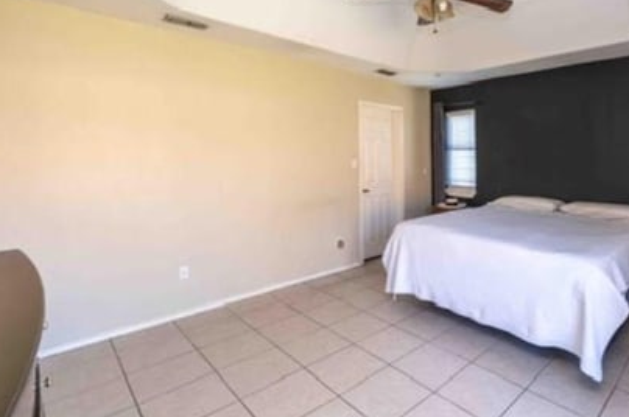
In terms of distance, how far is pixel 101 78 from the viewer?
312 centimetres

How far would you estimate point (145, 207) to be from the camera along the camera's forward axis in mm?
3381

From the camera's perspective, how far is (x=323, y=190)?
446 cm

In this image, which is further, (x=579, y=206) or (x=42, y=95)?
(x=579, y=206)

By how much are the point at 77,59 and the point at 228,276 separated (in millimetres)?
2094

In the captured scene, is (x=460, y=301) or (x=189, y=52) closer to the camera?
(x=460, y=301)

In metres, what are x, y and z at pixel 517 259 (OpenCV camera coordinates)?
(1.39, 0.34, 2.47)

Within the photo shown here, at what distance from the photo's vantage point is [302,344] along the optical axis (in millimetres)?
2932

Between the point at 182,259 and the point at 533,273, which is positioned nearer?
the point at 533,273

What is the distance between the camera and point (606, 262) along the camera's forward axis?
221cm

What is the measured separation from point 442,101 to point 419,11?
10.3 feet

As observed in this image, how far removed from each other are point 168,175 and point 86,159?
0.58m

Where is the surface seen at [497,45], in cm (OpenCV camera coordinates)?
(189, -167, 370)

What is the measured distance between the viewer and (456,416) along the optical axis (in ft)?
6.65

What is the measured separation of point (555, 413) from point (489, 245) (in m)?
1.11

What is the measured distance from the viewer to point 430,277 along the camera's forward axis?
3.10 meters

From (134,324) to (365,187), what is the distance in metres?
2.87

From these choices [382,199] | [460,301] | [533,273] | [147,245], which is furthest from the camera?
[382,199]

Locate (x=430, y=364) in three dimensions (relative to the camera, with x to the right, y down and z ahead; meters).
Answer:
(0.79, 1.04, 2.53)

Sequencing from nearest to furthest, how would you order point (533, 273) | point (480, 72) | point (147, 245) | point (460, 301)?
point (533, 273), point (460, 301), point (147, 245), point (480, 72)

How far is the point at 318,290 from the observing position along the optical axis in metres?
4.08

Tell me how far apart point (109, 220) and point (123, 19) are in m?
1.54

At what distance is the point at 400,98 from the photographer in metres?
5.16
